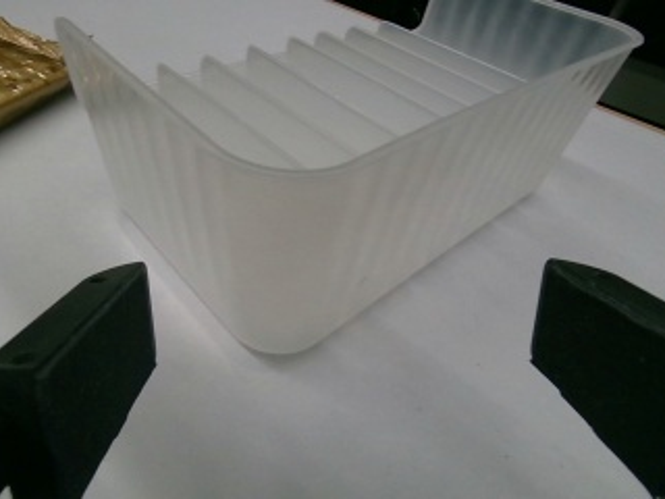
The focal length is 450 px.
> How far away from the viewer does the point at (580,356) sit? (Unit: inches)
Its depth is about 3 inches.
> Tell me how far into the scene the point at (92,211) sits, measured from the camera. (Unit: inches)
I'd say 8 inches.
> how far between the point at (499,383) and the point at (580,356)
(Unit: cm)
Approximately 11 centimeters.
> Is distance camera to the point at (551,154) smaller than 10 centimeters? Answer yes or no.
no
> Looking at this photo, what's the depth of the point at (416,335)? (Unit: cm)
Its depth is about 20 centimeters.
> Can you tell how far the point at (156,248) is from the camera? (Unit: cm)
About 21 centimeters.
